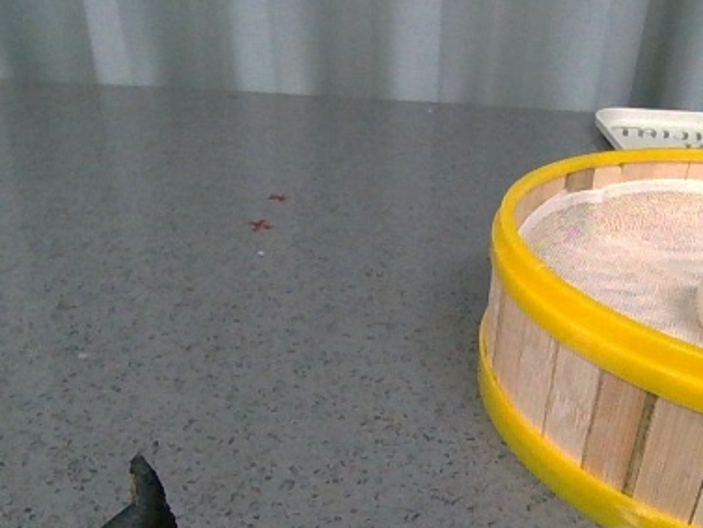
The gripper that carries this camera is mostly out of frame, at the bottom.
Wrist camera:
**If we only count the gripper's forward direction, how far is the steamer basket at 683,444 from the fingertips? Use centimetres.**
The steamer basket at 683,444: 8.4 centimetres.

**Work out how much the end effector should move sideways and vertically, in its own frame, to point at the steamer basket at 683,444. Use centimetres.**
It's 6.5 centimetres to the right and 5.0 centimetres down.

